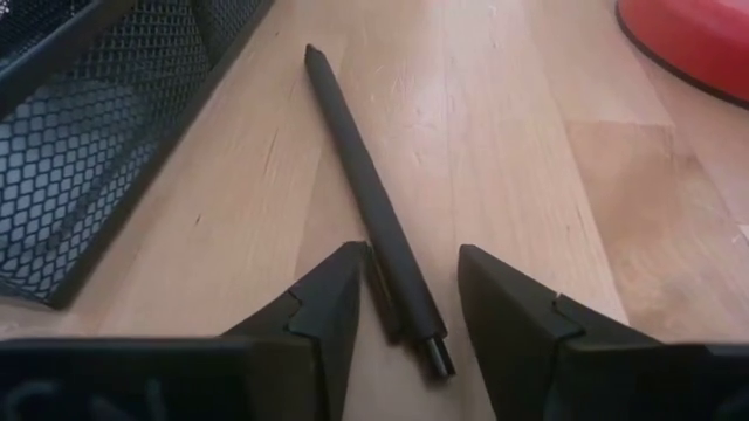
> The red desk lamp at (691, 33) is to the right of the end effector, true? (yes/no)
Yes.
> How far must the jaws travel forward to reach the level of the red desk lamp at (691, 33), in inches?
It's 3.1 in.
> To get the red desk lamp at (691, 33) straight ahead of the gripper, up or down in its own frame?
It's up.
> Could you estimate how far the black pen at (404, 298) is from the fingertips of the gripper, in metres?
0.017 m.
